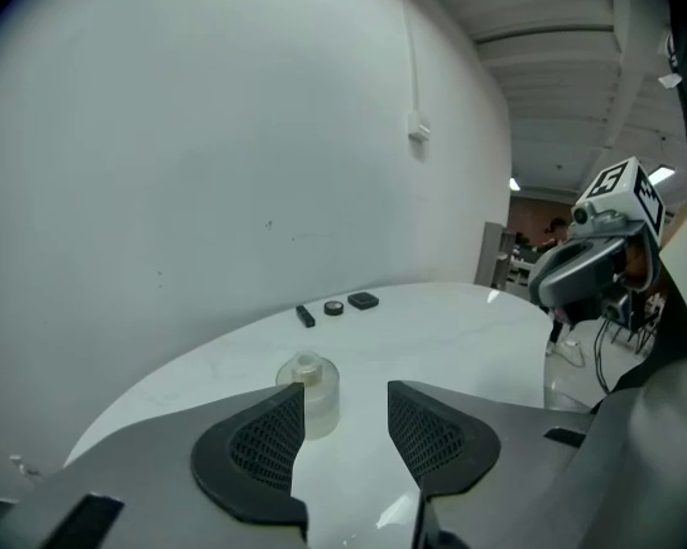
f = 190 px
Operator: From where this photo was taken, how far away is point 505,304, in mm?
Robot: About 529 mm
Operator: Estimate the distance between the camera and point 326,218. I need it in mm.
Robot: About 492 mm
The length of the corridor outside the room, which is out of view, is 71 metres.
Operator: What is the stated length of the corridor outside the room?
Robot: The stated length of the corridor is 71 metres.
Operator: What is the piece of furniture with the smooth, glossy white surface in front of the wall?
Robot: A table
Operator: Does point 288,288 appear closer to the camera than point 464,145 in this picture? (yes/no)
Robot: Yes
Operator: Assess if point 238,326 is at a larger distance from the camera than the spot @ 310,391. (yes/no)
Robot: Yes
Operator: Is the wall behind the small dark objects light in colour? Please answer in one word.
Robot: Yes
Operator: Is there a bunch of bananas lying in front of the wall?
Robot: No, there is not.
